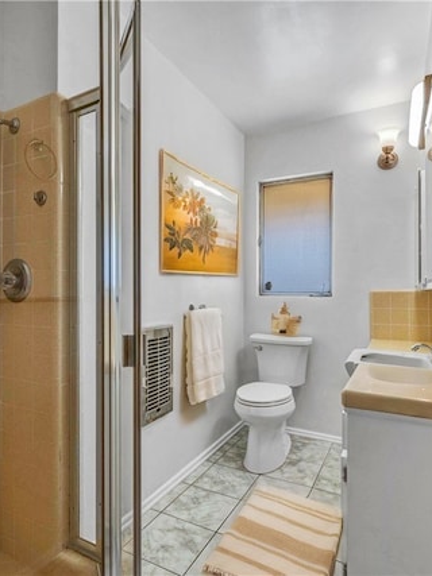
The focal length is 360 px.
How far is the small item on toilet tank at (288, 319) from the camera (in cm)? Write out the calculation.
Edges: (285, 302), (285, 335)
Real size ≈ 26.4 cm
Size in pixels = 335 - 302 = 33 px
Distance = focal length * real size / size in pixels = 360 * 26.4 / 33 = 288.0 cm
